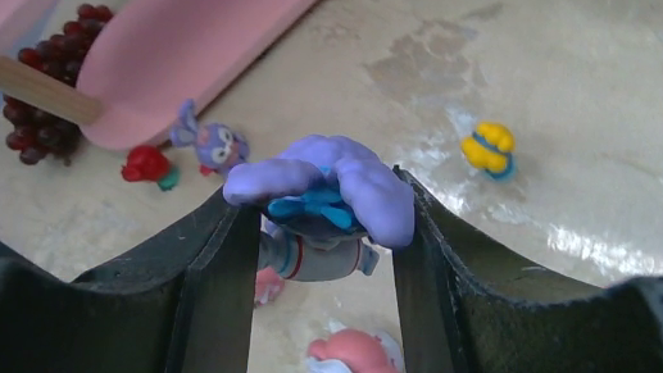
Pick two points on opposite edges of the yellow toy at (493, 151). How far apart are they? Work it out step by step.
Physical size ~ 2.8 cm
Endpoints: (477, 167), (511, 134)
Size in pixels = sqrt((511 - 477)**2 + (167 - 134)**2) = 47 px
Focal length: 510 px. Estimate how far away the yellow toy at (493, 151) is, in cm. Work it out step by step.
Depth = focal length * physical size / size in pixels = 510 * 2.8 / 47 = 30.4 cm
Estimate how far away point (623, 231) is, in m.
0.295
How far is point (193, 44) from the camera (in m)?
0.477
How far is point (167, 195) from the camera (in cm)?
45.7
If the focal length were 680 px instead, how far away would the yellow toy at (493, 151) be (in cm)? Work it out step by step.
Depth = focal length * physical size / size in pixels = 680 * 2.8 / 47 = 40.5 cm
